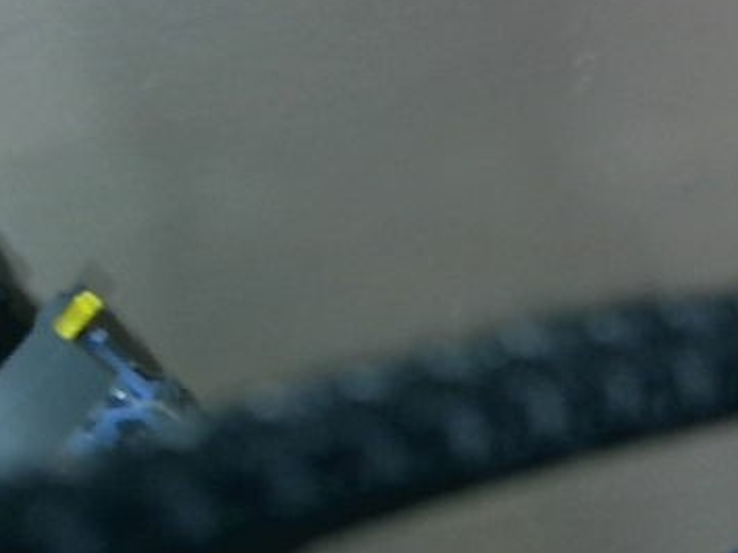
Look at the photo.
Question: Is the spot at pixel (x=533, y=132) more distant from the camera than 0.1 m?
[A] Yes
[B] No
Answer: A

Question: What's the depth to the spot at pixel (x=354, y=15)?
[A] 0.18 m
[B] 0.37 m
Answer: A

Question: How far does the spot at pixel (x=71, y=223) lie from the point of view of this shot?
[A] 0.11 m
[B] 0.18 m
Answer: B

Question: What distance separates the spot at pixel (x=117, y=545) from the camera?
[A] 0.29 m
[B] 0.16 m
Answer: B

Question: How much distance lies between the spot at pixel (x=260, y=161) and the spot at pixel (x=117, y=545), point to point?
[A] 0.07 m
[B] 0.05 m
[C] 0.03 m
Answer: A

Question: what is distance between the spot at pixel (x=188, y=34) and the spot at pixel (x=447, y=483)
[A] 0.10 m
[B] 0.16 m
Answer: A

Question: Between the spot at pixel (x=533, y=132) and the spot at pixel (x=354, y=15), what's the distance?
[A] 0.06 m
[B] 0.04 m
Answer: B

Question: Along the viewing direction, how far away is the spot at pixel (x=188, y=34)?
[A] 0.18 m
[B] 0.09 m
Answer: A

